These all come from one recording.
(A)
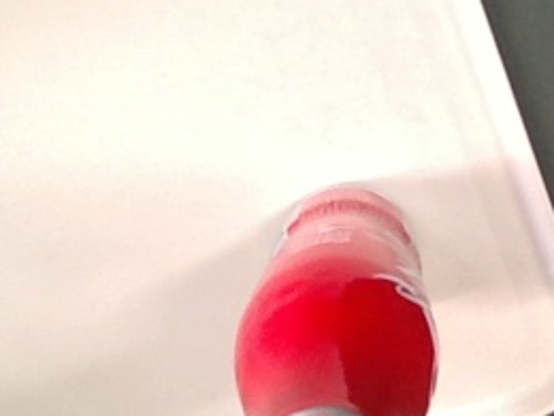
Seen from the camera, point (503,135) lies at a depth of 288mm.
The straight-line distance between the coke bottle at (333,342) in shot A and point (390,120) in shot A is 140mm.
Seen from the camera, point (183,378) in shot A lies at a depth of 329mm.
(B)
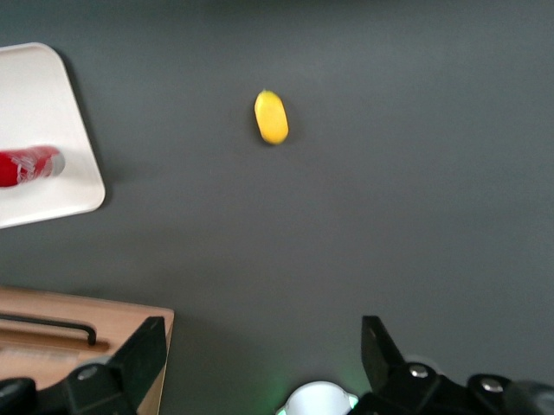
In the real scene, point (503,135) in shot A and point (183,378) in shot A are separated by 155mm, point to point.
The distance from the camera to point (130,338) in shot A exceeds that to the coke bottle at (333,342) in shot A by 159mm.
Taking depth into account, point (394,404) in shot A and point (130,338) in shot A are 182mm apart.
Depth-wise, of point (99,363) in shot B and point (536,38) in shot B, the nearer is point (99,363) in shot B.
